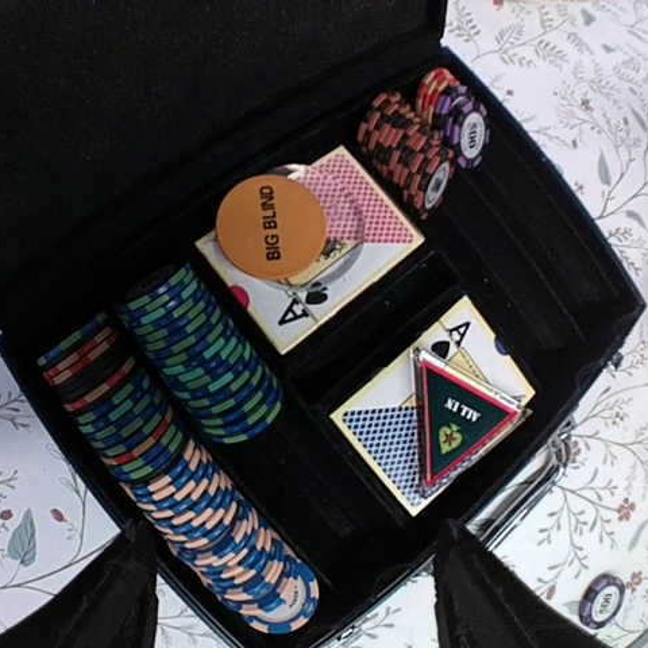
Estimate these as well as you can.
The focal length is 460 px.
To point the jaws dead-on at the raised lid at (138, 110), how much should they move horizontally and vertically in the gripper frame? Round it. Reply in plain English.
The alignment correction needed for the raised lid at (138, 110) in the gripper's own frame is 6 cm to the left and 9 cm up.
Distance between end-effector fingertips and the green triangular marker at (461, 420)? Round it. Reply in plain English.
Approximately 13 cm.
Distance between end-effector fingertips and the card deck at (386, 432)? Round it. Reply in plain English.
Approximately 12 cm.
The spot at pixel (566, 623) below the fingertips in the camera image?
Yes.
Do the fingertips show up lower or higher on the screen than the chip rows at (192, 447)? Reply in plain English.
In the photo, the fingertips appear lower than the chip rows at (192, 447).
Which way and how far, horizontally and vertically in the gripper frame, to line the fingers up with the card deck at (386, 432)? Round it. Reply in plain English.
In the end effector's frame, pointing the fingers straight at the card deck at (386, 432) calls for a shift of 4 cm to the right and 5 cm down.
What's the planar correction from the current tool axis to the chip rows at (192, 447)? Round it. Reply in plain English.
The alignment correction needed for the chip rows at (192, 447) in gripper coordinates is 4 cm to the left and 4 cm down.
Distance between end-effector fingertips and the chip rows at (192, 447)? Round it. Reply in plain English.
Approximately 10 cm.
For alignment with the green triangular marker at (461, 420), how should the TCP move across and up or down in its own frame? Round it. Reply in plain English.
The gripper should go 8 cm to the right and 4 cm down.
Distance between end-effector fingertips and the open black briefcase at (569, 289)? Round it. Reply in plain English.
Approximately 23 cm.
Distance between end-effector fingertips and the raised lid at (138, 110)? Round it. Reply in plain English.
Approximately 16 cm.
